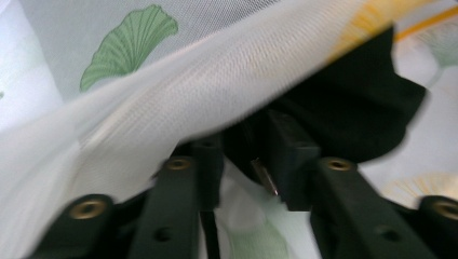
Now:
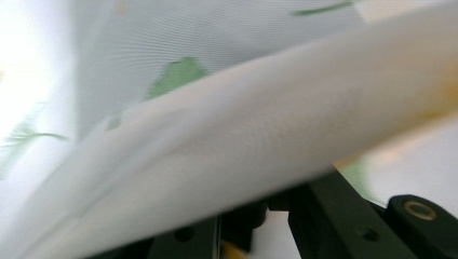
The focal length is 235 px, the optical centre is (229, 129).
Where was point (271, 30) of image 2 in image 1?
out of view
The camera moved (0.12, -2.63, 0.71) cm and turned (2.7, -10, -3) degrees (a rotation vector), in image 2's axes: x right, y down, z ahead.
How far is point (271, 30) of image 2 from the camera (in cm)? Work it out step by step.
In image 1: out of view, so can't triangulate
Depth ≈ 17.4 cm
